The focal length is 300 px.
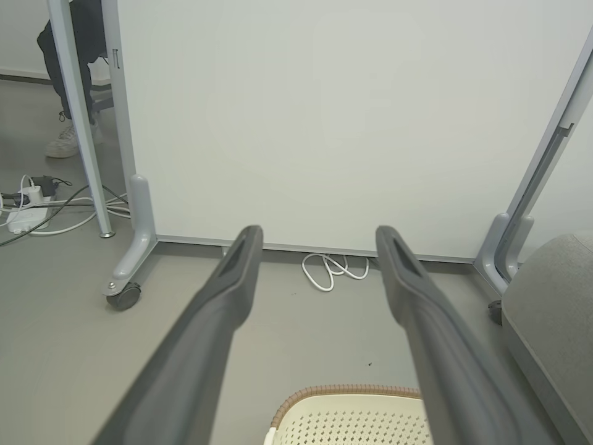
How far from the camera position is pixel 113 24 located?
1.881 ft

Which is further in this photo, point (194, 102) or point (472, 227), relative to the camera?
point (472, 227)

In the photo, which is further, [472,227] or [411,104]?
[472,227]

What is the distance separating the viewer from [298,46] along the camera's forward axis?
58.3 cm

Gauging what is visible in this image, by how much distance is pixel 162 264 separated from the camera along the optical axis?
2.756 feet

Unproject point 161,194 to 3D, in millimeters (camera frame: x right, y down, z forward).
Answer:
(-324, -67, 761)

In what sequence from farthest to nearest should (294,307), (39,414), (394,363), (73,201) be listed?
(73,201) → (294,307) → (394,363) → (39,414)

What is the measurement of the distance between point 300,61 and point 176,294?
1.956 ft

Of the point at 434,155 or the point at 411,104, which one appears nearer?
the point at 411,104

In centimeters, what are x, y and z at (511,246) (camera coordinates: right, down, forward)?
(62.5, 7.2, 80.8)

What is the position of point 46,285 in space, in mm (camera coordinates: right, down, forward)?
(-583, 147, 750)

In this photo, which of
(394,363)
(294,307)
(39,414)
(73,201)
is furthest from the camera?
(73,201)

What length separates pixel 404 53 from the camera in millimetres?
579

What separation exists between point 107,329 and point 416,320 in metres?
0.751

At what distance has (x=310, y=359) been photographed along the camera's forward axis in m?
0.630

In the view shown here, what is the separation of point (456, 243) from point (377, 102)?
0.471 meters

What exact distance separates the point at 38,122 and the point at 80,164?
2.242ft

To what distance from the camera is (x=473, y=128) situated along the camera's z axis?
2.136 feet

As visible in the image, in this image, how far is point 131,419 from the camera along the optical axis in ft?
0.175

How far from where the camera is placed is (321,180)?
73.0 centimetres

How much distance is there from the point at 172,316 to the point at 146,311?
60 mm

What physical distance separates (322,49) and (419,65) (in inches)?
8.03

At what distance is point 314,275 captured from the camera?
0.845 m
